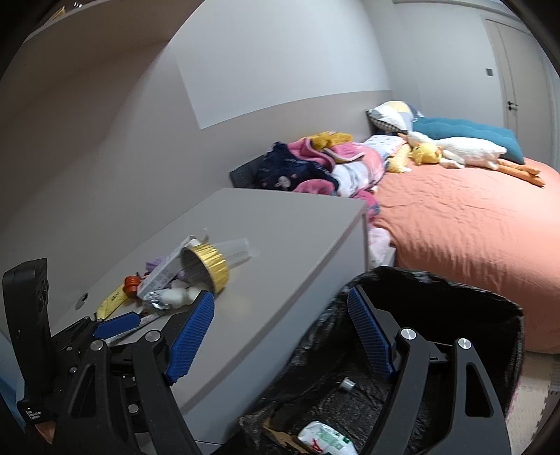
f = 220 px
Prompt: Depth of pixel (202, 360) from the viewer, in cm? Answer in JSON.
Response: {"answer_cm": 20.6}

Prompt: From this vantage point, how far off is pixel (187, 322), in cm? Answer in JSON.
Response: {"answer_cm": 8.6}

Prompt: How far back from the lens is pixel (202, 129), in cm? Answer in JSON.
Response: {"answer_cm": 59.3}

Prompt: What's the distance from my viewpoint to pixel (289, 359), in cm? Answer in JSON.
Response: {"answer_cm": 28.7}

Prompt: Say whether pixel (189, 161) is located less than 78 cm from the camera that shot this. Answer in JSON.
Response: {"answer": true}

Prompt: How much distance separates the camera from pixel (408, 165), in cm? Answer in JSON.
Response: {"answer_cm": 109.5}

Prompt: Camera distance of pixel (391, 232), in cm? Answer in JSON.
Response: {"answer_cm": 70.8}

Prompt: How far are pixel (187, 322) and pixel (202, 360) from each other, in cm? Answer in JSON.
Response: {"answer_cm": 16.5}

